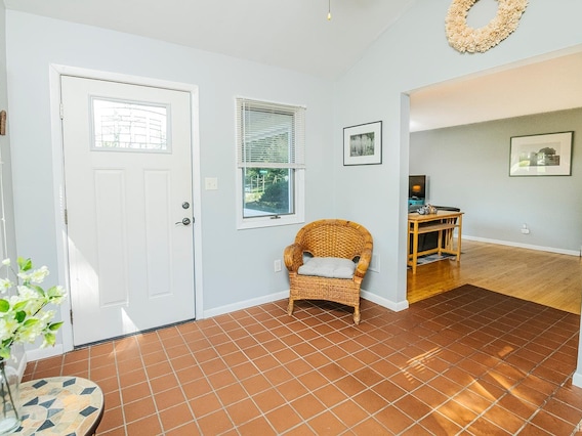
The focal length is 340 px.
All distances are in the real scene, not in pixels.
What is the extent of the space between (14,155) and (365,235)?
2.84 metres

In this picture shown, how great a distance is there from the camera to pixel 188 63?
2.77 m

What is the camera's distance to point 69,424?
1.02 m

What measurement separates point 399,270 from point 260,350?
1550mm

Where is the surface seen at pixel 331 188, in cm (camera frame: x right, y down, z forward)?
(45, -33, 380)

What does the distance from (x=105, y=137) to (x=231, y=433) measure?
7.09 feet

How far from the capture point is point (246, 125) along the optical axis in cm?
316

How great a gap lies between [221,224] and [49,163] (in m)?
1.37

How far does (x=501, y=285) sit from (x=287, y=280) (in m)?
2.61

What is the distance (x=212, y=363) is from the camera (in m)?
2.28

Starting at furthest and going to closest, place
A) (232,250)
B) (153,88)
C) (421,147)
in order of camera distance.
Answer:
(421,147) → (232,250) → (153,88)

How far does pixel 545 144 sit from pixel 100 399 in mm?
7150

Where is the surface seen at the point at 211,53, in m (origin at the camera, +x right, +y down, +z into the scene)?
(-0.69, -1.42, 2.88)

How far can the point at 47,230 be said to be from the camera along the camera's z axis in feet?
7.57

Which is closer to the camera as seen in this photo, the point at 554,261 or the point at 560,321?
the point at 560,321

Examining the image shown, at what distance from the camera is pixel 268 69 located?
10.5ft

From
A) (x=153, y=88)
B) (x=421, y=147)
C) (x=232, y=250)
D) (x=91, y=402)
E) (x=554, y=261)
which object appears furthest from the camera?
(x=421, y=147)

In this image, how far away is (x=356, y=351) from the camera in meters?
2.46

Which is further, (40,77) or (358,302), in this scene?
(358,302)

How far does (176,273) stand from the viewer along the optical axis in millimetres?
2848

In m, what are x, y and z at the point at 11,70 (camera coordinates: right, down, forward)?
(-1.81, -0.96, 2.13)

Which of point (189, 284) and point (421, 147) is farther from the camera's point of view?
point (421, 147)

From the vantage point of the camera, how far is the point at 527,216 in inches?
245
